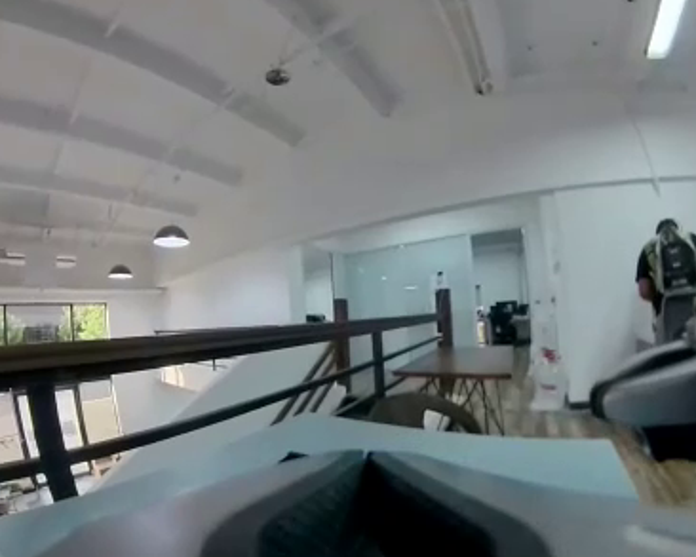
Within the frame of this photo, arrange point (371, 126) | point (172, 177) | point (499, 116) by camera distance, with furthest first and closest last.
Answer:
point (172, 177), point (371, 126), point (499, 116)

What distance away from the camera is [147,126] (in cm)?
322.3

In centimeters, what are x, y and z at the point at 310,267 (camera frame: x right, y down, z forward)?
(-75.7, -23.9, 584.2)

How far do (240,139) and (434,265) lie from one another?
3727 millimetres

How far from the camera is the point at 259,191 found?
179.75 inches

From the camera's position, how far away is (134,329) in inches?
230.61

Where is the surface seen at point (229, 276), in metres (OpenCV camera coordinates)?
(-2.129, -0.059, 4.963)

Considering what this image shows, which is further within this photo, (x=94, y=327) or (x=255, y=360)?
(x=94, y=327)

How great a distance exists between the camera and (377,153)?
3500 mm

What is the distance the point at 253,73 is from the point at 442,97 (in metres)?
2.16

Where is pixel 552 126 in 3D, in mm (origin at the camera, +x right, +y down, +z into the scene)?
(2103, -1656, 2457)

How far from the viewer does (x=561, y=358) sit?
8.478 feet

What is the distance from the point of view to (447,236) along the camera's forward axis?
15.967ft

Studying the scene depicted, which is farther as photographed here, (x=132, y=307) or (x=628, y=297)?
(x=132, y=307)

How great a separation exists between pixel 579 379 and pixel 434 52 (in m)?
3.68

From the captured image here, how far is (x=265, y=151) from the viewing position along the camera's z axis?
4299 mm

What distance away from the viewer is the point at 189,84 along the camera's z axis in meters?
2.66

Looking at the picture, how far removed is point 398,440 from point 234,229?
490.6 cm

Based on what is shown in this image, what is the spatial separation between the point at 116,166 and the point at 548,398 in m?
6.43

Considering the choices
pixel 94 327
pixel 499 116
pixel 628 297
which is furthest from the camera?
pixel 94 327

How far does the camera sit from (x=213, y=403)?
2.05 metres

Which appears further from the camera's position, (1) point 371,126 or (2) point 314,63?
(1) point 371,126

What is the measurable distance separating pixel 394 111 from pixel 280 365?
3338 millimetres
